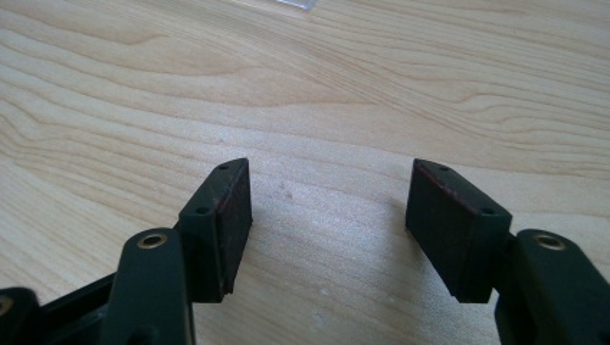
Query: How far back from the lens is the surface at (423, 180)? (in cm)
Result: Its depth is about 8.6 cm.
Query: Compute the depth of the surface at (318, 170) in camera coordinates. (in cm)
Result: Depth: 11.8 cm.
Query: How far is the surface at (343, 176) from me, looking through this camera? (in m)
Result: The surface at (343, 176) sits about 0.117 m away.
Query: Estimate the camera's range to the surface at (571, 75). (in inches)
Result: I'd say 5.7 in.
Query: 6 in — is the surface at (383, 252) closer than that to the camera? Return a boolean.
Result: true
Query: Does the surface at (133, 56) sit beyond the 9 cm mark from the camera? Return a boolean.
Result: true
